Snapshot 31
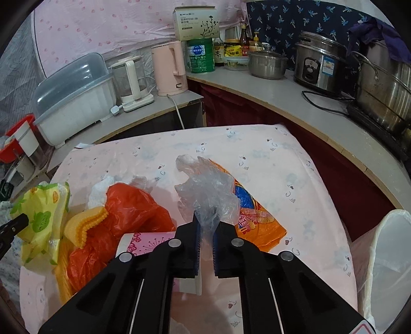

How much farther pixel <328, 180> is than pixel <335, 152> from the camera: 12 centimeters.
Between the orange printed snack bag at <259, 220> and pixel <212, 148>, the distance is 17 centimeters.
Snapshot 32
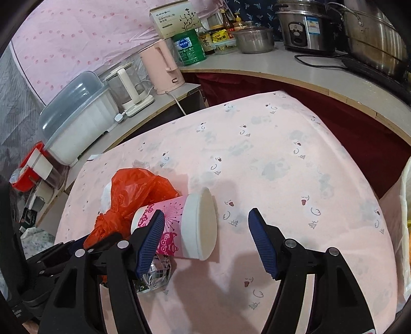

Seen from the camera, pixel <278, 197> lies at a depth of 17 centimeters.
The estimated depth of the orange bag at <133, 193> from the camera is 17 centimeters.
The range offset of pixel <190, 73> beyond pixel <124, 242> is 56 centimeters.
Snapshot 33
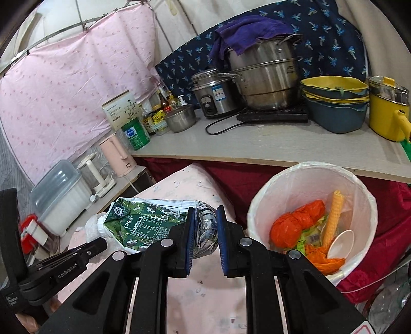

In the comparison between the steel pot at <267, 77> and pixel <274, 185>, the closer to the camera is pixel <274, 185>.
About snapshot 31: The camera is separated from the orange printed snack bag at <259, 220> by 18 centimeters.
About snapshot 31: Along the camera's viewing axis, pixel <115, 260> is 6 centimeters out.
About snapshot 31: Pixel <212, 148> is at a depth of 31 centimeters.
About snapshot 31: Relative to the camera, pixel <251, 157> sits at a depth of 28 centimeters.
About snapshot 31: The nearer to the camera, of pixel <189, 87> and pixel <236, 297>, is pixel <236, 297>.
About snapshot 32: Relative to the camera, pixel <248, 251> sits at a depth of 14 centimeters.
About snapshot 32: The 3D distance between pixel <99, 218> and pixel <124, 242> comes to 11 centimeters.
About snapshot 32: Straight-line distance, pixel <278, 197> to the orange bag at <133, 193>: 17 centimeters.
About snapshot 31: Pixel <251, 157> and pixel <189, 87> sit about 61 centimeters from each other.
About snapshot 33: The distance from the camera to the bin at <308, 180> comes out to 31 centimeters.
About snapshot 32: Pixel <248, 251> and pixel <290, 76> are 37 centimeters apart.
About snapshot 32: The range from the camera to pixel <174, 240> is 12 centimeters.
